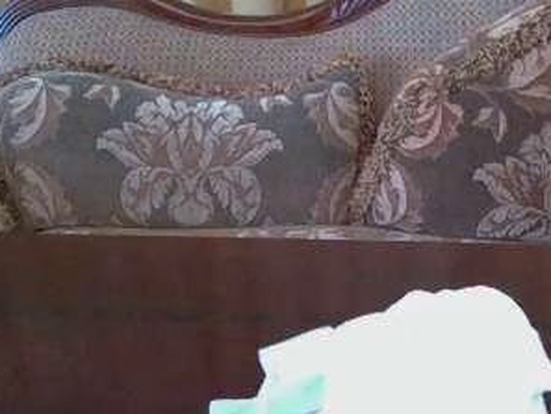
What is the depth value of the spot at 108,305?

322 mm

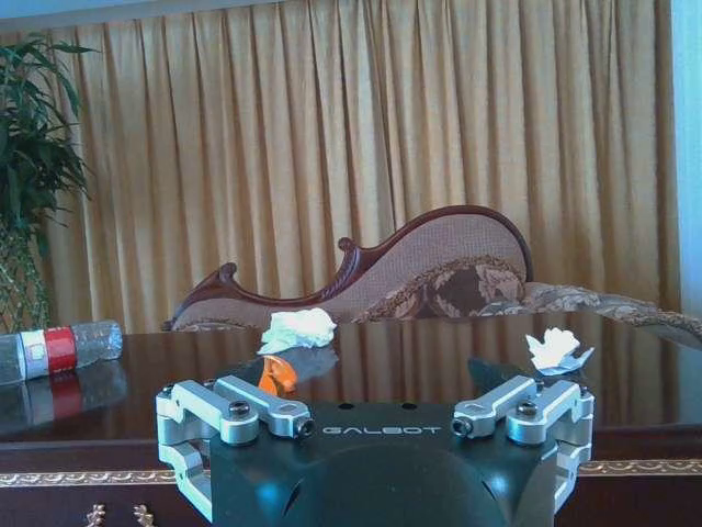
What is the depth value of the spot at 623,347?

507 mm

